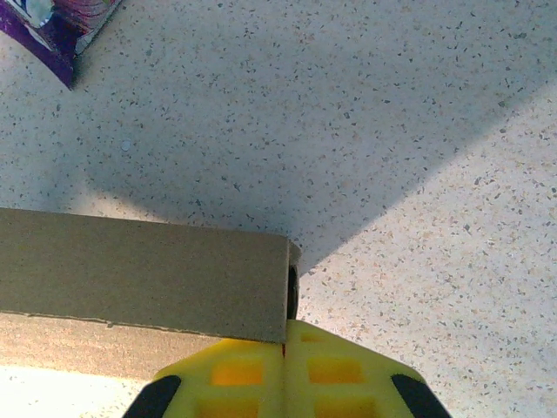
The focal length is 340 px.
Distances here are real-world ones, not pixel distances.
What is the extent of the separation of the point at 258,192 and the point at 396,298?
122 mm

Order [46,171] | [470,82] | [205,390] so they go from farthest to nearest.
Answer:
[46,171]
[470,82]
[205,390]

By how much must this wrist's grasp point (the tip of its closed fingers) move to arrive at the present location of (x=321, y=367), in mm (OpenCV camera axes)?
(7, -2, -21)

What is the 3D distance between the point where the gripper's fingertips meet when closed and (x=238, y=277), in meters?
0.021

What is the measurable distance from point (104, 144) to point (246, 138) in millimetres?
112

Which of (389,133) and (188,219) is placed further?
(188,219)

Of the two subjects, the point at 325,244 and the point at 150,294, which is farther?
the point at 325,244

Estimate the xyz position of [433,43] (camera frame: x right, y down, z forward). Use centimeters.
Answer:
(10.3, -11.3, 22.6)

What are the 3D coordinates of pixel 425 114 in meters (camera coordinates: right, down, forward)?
(0.098, -0.066, 0.229)

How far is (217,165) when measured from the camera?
250 mm

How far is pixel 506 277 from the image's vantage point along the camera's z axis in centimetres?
22.8

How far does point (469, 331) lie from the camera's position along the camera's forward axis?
0.763 feet

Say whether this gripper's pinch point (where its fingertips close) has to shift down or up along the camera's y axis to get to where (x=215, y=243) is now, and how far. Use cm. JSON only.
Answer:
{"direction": "up", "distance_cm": 2.5}

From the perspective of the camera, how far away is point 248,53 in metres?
0.243

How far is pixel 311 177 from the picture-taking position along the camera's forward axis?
0.242 meters

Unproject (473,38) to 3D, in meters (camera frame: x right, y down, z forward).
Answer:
(0.128, -0.115, 0.222)

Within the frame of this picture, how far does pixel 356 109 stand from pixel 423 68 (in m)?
0.051

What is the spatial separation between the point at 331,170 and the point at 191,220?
0.110 metres

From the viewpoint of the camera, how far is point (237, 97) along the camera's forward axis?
0.806 ft

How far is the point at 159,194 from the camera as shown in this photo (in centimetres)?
25.7

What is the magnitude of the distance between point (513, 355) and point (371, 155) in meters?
0.167

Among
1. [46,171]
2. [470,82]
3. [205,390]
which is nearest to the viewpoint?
[205,390]

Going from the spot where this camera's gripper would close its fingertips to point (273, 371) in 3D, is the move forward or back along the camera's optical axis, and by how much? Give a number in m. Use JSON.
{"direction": "back", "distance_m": 0.027}

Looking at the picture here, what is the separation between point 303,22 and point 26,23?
19.5cm

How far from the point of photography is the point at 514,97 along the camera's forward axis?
0.725 ft

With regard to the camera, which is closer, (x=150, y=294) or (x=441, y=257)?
(x=150, y=294)

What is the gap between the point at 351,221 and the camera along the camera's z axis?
0.786ft
